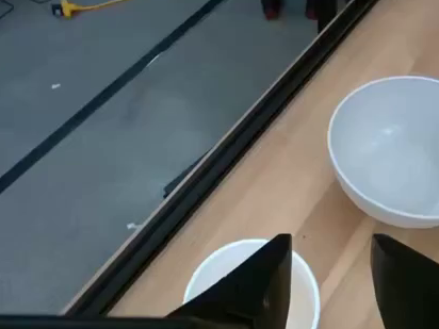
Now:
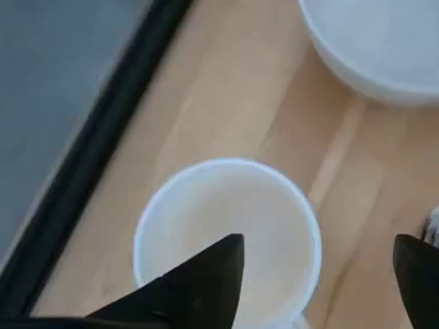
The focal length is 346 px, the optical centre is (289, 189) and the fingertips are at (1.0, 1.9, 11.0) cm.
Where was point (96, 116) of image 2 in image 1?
[172, 205]
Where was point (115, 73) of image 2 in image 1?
[192, 179]
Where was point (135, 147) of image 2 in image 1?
[193, 232]
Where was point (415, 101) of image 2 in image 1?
[412, 225]
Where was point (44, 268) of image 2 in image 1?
[113, 297]
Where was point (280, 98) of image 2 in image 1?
[307, 212]
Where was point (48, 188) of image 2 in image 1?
[125, 248]
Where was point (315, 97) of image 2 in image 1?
[335, 215]
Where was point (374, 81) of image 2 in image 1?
[378, 205]
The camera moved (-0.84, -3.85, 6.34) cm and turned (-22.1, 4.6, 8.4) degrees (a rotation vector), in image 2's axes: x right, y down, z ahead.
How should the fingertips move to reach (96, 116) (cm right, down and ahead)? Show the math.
In image 1: (172, 205)
Lens distortion: small
With the camera's turn undone = (172, 205) rotated by (22.1, -4.6, -8.4) degrees = (127, 87)
Parallax in x = 127 − 96 = 31 px
Pixels from centre = 127 − 289 = -162 px
Depth = (focal length × move right − pixels from centre × move ahead) ÷ parallax = (346 × (-0.84) − (-162) × 6.34) ÷ 31 = (-290.64 − (-1027.08)) ÷ 31 = 736.44 ÷ 31 = 23.8 cm
Right of the camera = (x − centre x) × depth ÷ focal length = (96 − 289) × 23.8 ÷ 346 = -13.3 cm
Down from the camera = (y − centre y) × depth ÷ focal length = (116 − 189) × 23.8 ÷ 346 = -5.0 cm
From the fingertips = (right, down, depth) − fingertips = (-13.3, -5.0, 23.8) − (1.0, 1.9, 11.0) = (-14.3, -6.9, 12.8) cm
Between the fingers? no
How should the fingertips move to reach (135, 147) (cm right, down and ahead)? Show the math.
In image 1: (193, 232)
Lens distortion: small
With the camera's turn undone = (193, 232) rotated by (22.1, -4.6, -8.4) degrees = (158, 113)
Parallax in y = 113 − 147 = -34 px
Pixels from centre = 113 − 189 = -76 px
Depth = (focal length × move down − pixels from centre × move ahead) ÷ parallax = (346 × (-3.85) − (-76) × 6.34) ÷ (-34) = (-1332.1 − (-481.84)) ÷ (-34) = -850.26 ÷ (-34) = 25.0 cm
Right of the camera = (x − centre x) × depth ÷ focal length = (135 − 289) × 25.0 ÷ 346 = -11.1 cm
Down from the camera = (y − centre y) × depth ÷ focal length = (147 − 189) × 25.0 ÷ 346 = -3.0 cm
From the fingertips = (right, down, depth) − fingertips = (-11.1, -3.0, 25.0) − (1.0, 1.9, 11.0) = (-12.1, -4.9, 14.0) cm
Between the fingers? no
